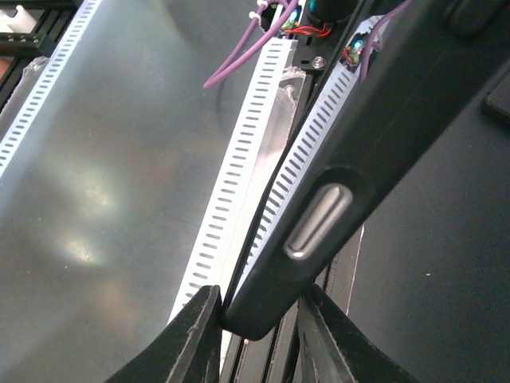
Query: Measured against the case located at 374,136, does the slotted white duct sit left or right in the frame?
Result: left
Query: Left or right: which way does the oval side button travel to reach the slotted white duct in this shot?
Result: left
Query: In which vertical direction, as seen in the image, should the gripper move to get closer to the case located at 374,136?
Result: up
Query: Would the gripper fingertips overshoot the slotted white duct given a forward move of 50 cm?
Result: yes
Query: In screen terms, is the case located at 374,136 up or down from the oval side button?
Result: up
